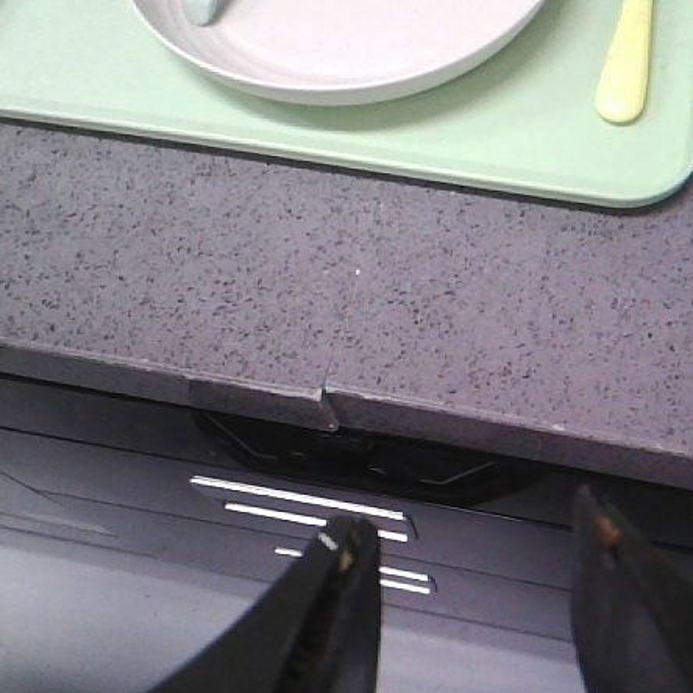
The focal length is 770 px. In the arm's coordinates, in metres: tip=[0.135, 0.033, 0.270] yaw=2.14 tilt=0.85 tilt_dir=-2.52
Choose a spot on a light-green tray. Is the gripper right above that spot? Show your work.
Light-green tray: pixel (515, 125)
Spot straight below the gripper: (506, 683)
Gap right in the picture ≈ 0.015 m
Gap up in the picture ≈ 0.242 m
Picture right, in the arm's axes = (cos(yaw), sin(yaw)) = (cos(2.14), sin(2.14)) = (-0.539, 0.842)
Picture up, in the arm's axes = (-sin(yaw), cos(yaw)) = (-0.842, -0.539)
Move = gap right × picture right + gap up × picture up = 0.015 × (-0.539, 0.842) + 0.242 × (-0.842, -0.539) = (-0.212, -0.118) m
New position = tip + move = (0.135, 0.033) + (-0.212, -0.118) = (-0.077, -0.085) m
Length of the move = √((-0.212)² + (-0.118)²) = 0.243 m
Lined up (within 0.02 m)? 0.243 ≥ 0.02, so no
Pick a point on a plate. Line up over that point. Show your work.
Plate: pixel (286, 50)
Spot straight below the gripper: (506, 683)
Gap right in the picture ≈ -0.098 m
Gap up in the picture ≈ 0.293 m
Picture right, in the arm's axes = (cos(yaw), sin(yaw)) = (cos(2.14), sin(2.14)) = (-0.539, 0.842)
Picture up, in the arm's axes = (-sin(yaw), cos(yaw)) = (-0.842, -0.539)
Move = gap right × picture right + gap up × picture up = -0.098 × (-0.539, 0.842) + 0.293 × (-0.842, -0.539) = (-0.194, -0.240) m
New position = tip + move = (0.135, 0.033) + (-0.194, -0.240) = (-0.059, -0.207) m
Length of the move = √((-0.194)² + (-0.240)²) = 0.309 m
Already lined up (within 0.02 m)? 0.309 ≥ 0.02, so no
